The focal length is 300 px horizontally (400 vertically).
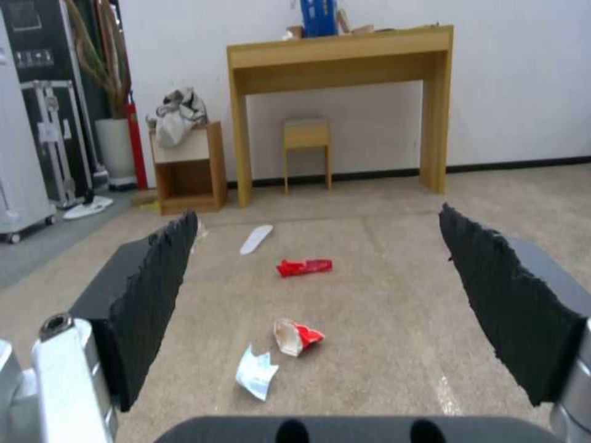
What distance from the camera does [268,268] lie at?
4.293 feet

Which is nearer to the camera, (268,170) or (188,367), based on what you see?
(188,367)

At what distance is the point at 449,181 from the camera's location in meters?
2.182

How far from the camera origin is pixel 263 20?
2.236 metres

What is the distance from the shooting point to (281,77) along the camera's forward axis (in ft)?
7.227

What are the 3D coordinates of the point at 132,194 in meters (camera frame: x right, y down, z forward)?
(-1.405, -0.174, 2.576)

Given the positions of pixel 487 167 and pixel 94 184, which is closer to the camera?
pixel 487 167

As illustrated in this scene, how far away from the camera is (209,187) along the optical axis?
224.1 centimetres

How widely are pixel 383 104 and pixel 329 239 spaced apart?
3.929ft

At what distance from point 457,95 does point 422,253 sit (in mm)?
1416

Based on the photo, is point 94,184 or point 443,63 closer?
point 443,63

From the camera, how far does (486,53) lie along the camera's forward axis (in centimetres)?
218.7

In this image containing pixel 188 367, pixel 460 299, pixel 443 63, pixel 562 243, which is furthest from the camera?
pixel 443 63

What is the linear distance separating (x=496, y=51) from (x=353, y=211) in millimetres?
1477

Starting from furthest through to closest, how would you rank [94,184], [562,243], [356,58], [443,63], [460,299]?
[94,184], [356,58], [443,63], [562,243], [460,299]

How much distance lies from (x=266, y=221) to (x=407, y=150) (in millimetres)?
1266

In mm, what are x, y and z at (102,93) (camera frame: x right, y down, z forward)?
(-1837, -917, 2837)

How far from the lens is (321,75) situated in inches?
85.95

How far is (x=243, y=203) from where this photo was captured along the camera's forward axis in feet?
6.777

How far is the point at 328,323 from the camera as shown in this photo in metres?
0.969

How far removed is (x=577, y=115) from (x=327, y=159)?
6.179ft

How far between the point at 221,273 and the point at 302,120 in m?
1.182

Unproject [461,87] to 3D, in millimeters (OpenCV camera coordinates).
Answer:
(1245, -756, 2243)
